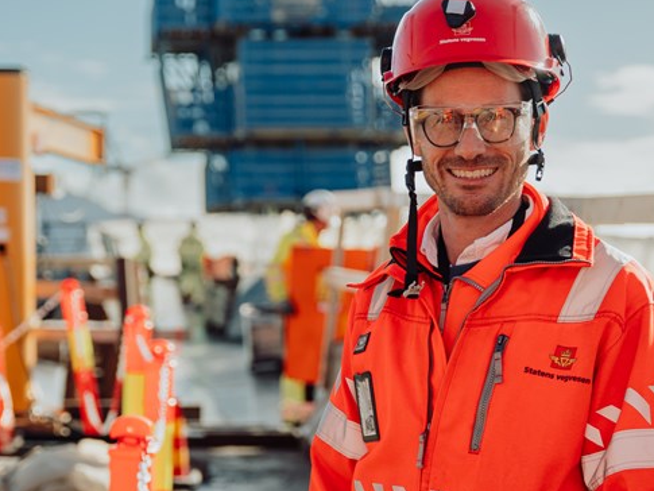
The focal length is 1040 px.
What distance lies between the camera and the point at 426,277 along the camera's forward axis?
7.24 ft

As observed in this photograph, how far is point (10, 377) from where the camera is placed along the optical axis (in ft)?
29.1

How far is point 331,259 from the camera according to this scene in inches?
377

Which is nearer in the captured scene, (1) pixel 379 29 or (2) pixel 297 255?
(2) pixel 297 255

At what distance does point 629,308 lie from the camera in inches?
77.0

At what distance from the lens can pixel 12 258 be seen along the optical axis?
29.6 feet

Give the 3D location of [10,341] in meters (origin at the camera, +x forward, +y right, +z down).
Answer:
(8.61, -2.65, 0.81)

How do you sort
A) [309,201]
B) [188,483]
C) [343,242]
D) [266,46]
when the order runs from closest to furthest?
[188,483]
[343,242]
[309,201]
[266,46]

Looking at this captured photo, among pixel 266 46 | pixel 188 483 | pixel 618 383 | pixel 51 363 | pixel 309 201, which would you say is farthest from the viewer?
pixel 266 46

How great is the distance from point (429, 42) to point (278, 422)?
8.97 metres

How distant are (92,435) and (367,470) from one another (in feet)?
19.1

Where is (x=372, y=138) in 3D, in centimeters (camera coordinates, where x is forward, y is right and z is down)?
(5033, 220, -518)

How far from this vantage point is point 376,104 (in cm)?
5031

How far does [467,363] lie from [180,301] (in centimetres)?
2148

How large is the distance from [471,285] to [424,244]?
0.68ft

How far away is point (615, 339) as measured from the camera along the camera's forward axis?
1943 mm

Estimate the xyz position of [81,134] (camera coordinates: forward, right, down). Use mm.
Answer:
(10851, -2583, -1171)

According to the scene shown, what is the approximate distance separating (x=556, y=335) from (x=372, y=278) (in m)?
0.49

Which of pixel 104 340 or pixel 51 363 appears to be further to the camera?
pixel 51 363

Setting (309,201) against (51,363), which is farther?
(51,363)

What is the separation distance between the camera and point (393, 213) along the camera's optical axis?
6.82 m

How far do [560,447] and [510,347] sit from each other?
0.67 feet

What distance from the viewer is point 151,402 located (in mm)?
4937
